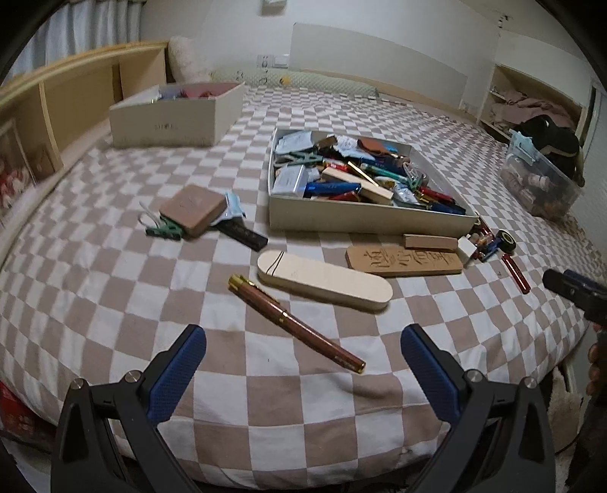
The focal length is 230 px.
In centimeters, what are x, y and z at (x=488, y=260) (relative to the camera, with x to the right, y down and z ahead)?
(29.9, 0.1, 28.5)

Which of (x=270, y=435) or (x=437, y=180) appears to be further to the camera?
(x=437, y=180)

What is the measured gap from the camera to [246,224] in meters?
0.28

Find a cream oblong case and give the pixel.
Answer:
(324, 280)

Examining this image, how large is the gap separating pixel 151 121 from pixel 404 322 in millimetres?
596

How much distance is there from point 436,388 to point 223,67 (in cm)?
137.0

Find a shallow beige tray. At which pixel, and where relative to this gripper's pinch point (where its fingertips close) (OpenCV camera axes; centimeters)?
(364, 219), offset (7.7, -8.4, 14.1)

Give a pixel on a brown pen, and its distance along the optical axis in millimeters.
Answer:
(296, 322), 186 millimeters

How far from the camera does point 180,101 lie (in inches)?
13.79

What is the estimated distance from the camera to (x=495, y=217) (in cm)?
37.5

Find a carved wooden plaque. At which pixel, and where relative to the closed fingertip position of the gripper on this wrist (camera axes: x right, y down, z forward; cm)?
(404,260), offset (12.1, -3.4, 12.4)

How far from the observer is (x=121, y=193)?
0.28m

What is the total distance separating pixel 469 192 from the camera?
433 millimetres

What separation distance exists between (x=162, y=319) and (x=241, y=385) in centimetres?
8.8

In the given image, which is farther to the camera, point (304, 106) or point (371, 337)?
point (304, 106)

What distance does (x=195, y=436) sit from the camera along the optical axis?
11.5 cm

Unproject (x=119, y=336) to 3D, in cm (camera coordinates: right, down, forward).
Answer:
(-15.7, 6.6, 14.7)

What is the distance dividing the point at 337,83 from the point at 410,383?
1.29 metres

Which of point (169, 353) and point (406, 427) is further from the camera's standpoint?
point (406, 427)

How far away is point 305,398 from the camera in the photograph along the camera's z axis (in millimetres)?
147

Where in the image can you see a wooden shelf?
(76, 91)

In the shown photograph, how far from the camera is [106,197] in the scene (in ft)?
0.89

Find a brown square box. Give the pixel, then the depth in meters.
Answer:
[192,208], 0.251 meters
